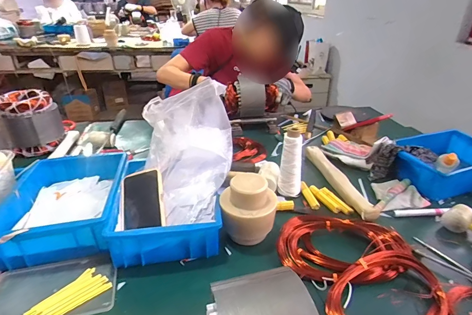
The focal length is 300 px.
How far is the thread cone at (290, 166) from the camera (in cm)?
72.5
